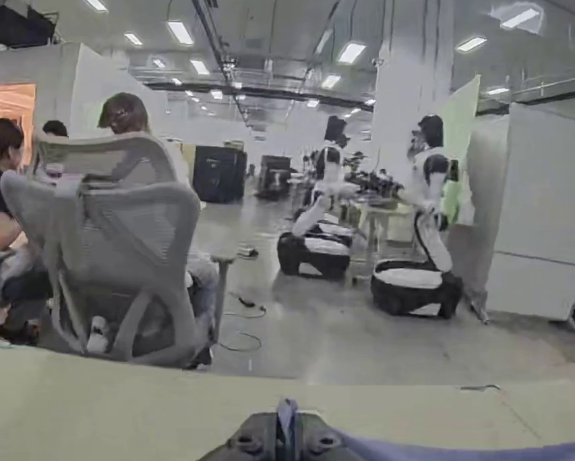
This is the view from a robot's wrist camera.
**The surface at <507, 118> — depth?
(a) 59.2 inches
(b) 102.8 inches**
b

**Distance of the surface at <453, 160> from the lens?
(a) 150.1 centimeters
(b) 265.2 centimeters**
b

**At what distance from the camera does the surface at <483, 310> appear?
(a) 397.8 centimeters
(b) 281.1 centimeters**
b

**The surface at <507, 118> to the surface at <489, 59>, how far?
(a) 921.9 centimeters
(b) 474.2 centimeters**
b

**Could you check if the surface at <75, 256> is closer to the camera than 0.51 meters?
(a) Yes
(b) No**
b

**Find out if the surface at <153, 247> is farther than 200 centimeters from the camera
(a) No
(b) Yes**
a

